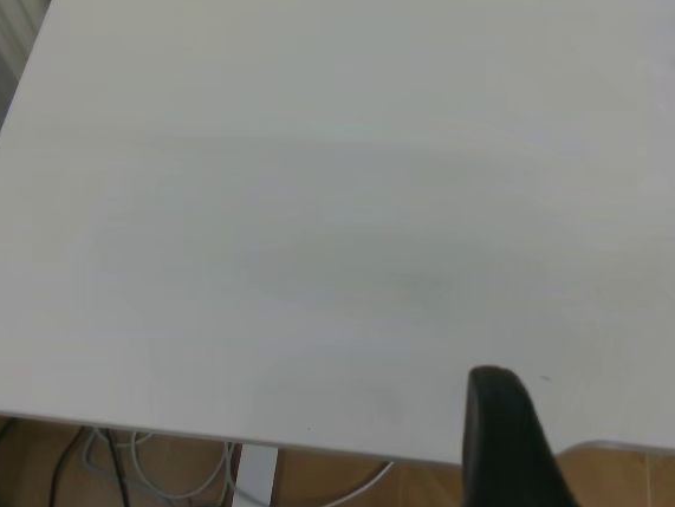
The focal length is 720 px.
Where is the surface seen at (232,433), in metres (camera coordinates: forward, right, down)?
(0.466, -0.067, 0.115)

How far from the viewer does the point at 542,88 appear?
57.7 cm

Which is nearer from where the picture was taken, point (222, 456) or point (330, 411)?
point (330, 411)

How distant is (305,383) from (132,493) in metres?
0.872

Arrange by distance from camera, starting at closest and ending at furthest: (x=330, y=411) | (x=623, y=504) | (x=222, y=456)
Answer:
(x=330, y=411), (x=623, y=504), (x=222, y=456)

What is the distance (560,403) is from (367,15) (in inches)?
13.92

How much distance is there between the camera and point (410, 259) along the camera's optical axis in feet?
1.689

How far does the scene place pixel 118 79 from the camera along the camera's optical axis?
1.947 ft

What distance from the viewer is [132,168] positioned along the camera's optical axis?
1.824 feet

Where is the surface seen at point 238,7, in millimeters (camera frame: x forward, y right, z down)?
(624, -85, -211)

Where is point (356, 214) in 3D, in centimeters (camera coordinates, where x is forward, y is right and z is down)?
(53.2, 1.4, -2.9)

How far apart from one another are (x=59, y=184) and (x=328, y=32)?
0.249 metres

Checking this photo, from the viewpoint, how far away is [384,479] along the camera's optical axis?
1172mm

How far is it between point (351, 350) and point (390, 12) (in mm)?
302

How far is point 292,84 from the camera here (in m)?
0.586

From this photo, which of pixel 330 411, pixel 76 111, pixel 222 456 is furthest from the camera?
pixel 222 456

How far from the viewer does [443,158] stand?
1.807 ft

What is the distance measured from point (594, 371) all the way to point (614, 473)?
2.595 feet

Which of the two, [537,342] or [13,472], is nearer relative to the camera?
[537,342]

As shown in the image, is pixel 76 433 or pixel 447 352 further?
pixel 76 433

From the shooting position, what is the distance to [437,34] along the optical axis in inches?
23.78

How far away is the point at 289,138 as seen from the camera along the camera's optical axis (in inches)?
22.19

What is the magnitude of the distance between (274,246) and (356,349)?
3.85 inches
